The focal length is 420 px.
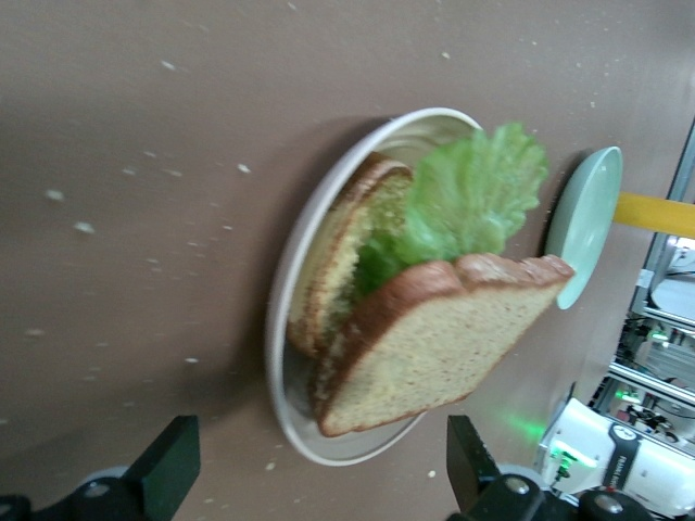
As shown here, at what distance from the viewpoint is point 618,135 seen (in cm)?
57.1

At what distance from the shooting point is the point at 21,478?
13.4 cm

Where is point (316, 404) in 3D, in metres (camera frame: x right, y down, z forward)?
(-0.015, 0.060, 0.181)

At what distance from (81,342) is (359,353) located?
96 millimetres

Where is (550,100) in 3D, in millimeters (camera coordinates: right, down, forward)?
(171, -141, 358)

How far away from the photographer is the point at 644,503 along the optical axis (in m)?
0.80

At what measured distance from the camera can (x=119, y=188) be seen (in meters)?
0.13

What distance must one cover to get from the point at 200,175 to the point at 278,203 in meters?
0.04

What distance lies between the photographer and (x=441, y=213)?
18.4cm

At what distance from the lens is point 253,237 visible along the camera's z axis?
0.570 feet

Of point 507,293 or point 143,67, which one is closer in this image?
point 143,67

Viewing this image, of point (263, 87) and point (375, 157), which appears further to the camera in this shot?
point (375, 157)

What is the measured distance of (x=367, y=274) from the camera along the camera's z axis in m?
0.20

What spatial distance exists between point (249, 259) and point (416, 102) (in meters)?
0.13

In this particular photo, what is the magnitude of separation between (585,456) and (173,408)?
2.980 ft

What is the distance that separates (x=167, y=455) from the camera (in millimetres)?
125

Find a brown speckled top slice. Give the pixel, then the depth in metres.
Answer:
(436, 337), 0.183 metres

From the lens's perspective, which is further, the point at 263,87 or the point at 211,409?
the point at 211,409
